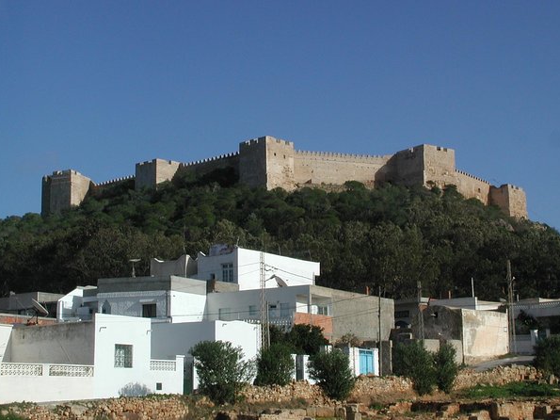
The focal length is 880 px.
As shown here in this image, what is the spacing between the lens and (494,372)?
1349 inches

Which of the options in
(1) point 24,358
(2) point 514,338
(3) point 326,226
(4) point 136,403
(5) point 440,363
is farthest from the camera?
(3) point 326,226

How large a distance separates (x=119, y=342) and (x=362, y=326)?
15667 millimetres

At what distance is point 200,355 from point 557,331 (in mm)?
20977

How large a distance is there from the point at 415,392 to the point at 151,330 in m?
9.69

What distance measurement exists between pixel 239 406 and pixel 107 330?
4.56m

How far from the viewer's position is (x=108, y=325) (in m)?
26.6

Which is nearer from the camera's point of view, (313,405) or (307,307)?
(313,405)

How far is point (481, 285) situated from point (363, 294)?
44.6 ft

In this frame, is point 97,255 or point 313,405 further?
point 97,255

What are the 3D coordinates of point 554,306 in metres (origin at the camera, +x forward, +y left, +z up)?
(41.93, -13.20, -4.64)

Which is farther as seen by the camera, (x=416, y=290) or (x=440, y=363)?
(x=416, y=290)

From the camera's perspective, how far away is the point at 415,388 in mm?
31539

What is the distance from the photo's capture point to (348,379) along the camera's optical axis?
2863 centimetres

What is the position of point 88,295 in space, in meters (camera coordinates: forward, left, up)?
(38.82, 8.47, -3.76)

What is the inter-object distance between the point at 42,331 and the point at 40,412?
22.9 ft

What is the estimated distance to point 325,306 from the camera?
38.5 metres

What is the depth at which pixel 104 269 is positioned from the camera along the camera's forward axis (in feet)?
175

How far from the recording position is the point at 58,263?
58.1m

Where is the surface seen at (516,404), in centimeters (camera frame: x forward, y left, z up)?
(2524, -683, -562)

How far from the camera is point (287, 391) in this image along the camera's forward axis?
92.4ft

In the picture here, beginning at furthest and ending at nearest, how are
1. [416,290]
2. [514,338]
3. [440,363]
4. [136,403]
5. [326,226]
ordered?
[326,226] > [416,290] > [514,338] > [440,363] > [136,403]

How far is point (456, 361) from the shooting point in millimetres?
37203
